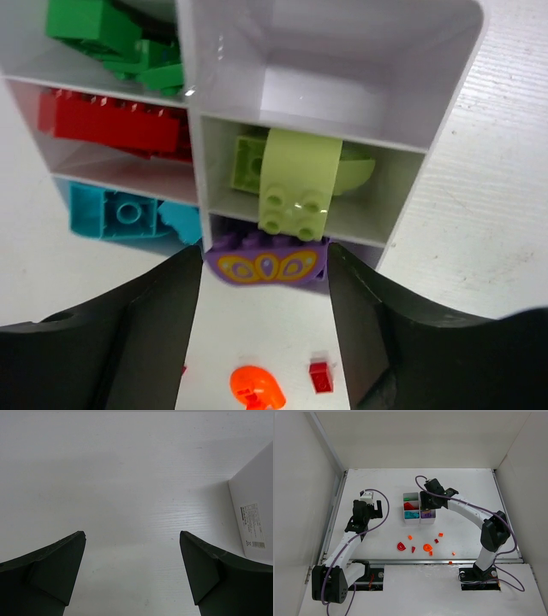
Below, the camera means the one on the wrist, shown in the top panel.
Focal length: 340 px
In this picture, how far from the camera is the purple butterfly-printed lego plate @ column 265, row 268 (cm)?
17.1 centimetres.

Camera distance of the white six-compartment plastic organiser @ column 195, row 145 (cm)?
15.0 centimetres.

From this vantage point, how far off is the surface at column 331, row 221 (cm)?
18.5 centimetres.

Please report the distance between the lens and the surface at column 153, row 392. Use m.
0.091 metres.

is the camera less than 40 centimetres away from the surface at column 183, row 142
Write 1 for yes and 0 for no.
1

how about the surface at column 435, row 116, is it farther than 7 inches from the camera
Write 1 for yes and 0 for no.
0

